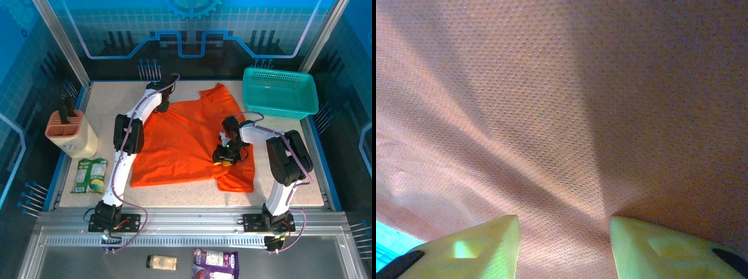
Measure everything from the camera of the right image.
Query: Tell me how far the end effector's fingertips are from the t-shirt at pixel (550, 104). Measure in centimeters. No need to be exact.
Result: roughly 5 centimeters
